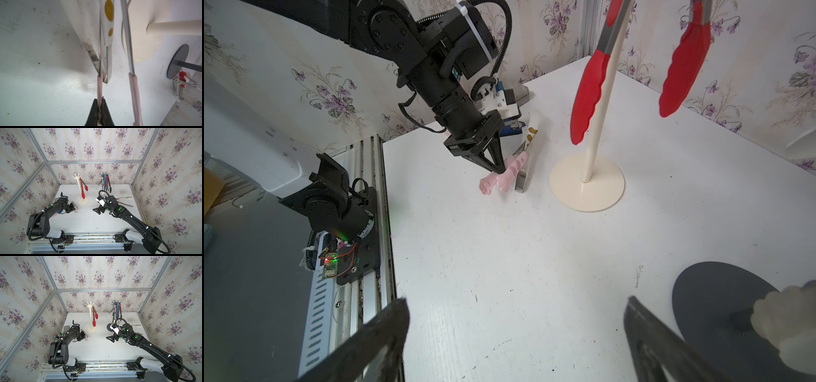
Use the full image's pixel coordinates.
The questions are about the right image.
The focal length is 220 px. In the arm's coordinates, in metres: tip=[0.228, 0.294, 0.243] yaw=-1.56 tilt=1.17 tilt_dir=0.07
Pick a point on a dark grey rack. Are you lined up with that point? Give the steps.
Dark grey rack: pixel (707, 298)
Where the gripper would land if it went straight down: (539, 358)
Offset right in the picture ~ 0.225 m
Offset up in the picture ~ 0.059 m
Picture right, in the arm's axes = (cos(yaw), sin(yaw)) = (cos(-1.56), sin(-1.56)) = (0.011, -1.000)
Picture up, in the arm's axes = (-sin(yaw), cos(yaw)) = (1.000, 0.011)
Move = offset right * picture right + offset up * picture up = 0.225 * (0.011, -1.000) + 0.059 * (1.000, 0.011) = (0.061, -0.224) m
New position = tip + move = (0.228, 0.294) + (0.061, -0.224) = (0.289, 0.070) m
Length of the move = sqrt(0.061**2 + (-0.224)**2) = 0.232 m
Lined up (within 0.02 m)? 0.232 >= 0.02, so no
